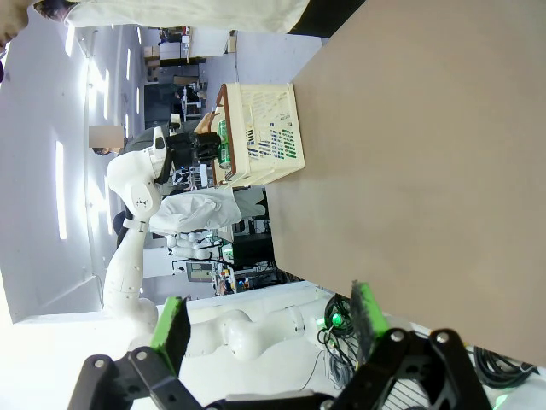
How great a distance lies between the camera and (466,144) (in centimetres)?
34.2

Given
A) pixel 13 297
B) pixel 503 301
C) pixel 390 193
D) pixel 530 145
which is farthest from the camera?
pixel 13 297

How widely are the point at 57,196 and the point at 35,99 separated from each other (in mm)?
1057

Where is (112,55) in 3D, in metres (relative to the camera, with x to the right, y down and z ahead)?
(-2.875, -2.786, 4.496)

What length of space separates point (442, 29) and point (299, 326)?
0.920 meters

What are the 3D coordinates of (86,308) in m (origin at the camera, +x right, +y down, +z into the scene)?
(-2.174, 1.128, 3.022)

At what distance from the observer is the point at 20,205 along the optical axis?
1.940 m

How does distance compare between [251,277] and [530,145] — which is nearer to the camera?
[530,145]

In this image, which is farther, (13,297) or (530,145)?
(13,297)

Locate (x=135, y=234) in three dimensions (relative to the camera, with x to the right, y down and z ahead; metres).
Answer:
(-0.360, 0.059, 0.750)

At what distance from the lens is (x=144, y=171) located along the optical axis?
28.95 inches

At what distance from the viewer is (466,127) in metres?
0.335

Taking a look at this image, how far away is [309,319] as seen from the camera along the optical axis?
3.251 ft

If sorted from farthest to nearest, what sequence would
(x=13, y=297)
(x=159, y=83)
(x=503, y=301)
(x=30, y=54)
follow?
(x=159, y=83) > (x=30, y=54) > (x=13, y=297) > (x=503, y=301)

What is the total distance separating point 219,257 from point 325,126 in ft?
8.420

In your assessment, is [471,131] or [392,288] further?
[392,288]

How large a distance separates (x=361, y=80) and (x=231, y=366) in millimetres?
1540

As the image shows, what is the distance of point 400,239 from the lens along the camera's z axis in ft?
1.633

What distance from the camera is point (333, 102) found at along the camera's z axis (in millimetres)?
646

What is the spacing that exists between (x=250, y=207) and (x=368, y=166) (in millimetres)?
1586

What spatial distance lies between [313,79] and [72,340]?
6.581 feet

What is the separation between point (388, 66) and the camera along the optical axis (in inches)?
18.01

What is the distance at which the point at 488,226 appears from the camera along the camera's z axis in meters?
0.322
